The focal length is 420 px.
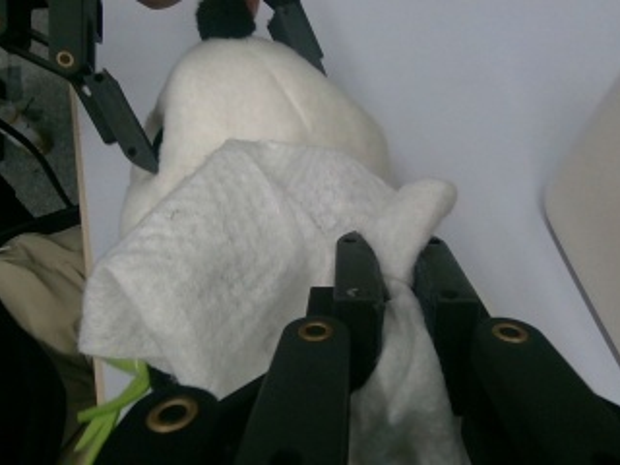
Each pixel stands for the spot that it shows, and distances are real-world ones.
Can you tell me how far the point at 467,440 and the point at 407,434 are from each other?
0.010 meters

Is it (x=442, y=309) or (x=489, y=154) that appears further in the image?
(x=489, y=154)

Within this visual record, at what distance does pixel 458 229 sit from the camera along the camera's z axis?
0.263m

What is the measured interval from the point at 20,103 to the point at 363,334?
1.508 meters

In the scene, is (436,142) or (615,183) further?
(436,142)

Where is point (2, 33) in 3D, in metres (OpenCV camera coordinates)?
(-0.102, -0.066, 0.148)

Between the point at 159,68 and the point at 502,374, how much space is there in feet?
1.170

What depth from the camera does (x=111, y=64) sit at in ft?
1.157

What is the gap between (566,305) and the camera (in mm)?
235

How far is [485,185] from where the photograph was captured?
0.900ft

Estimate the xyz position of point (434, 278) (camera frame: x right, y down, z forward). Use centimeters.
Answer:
(2.6, 1.0, 8.6)

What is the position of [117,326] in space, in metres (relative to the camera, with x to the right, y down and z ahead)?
(-0.051, 0.025, 0.116)

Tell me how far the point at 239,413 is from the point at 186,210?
0.064 m

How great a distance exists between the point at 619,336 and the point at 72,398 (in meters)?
0.403

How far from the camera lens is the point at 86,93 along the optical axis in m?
0.158

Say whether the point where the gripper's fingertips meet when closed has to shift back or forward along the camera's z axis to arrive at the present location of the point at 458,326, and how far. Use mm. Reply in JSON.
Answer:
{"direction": "back", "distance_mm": 34}

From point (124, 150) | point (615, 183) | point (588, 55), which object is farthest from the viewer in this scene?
point (588, 55)

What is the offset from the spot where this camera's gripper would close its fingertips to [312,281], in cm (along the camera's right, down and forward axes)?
(-1.7, 0.7, 0.7)

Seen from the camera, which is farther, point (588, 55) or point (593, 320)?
point (588, 55)

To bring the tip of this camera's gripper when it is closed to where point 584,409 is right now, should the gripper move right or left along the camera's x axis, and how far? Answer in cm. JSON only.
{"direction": "right", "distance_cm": 1.6}

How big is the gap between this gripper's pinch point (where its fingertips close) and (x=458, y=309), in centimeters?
3.7

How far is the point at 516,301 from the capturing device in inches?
9.42

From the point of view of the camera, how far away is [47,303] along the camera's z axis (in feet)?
1.200

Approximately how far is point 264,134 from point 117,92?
5.9 cm

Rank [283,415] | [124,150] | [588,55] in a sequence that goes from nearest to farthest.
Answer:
[283,415], [124,150], [588,55]

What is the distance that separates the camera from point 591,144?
198mm

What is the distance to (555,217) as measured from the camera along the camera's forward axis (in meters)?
0.243
